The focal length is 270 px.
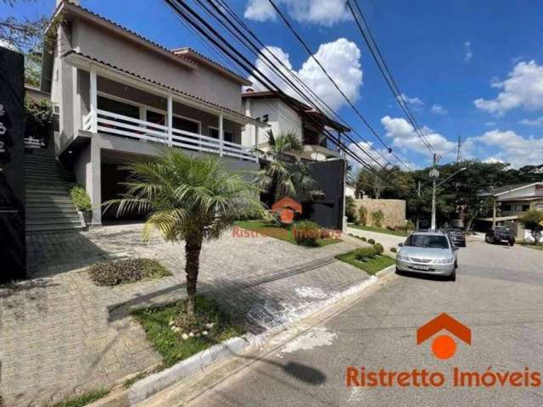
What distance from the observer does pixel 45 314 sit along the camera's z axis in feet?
13.1

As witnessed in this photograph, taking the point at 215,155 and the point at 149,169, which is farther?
the point at 215,155

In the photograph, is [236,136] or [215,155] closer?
[215,155]

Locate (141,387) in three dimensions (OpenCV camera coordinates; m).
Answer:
(-1.40, 1.97, 2.92)

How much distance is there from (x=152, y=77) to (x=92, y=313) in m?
13.5

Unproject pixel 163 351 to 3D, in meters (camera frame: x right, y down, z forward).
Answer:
(-1.39, 1.90, 3.50)

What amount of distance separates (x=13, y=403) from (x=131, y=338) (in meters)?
1.23

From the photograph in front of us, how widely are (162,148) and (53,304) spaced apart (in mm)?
2984

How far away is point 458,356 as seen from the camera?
4.01m

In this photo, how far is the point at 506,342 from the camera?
14.7 ft

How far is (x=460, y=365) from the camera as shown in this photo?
3773mm

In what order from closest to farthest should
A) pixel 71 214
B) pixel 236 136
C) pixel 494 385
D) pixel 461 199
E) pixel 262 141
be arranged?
pixel 494 385 < pixel 71 214 < pixel 236 136 < pixel 262 141 < pixel 461 199

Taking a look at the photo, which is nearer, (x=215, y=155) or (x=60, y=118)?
(x=215, y=155)

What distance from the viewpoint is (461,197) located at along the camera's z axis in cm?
3869

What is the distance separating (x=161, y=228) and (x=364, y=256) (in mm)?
9091

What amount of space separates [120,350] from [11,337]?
137cm

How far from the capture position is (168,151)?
387cm

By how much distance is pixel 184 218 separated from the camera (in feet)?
11.7

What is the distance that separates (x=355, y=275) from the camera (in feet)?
29.2

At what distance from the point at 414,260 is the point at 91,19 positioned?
1616 cm

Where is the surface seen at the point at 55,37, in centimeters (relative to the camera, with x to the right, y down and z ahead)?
(-390, -300, 493)

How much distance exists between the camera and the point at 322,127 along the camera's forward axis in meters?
10.0

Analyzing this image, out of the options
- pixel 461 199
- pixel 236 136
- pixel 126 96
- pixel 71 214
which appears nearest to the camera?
pixel 71 214
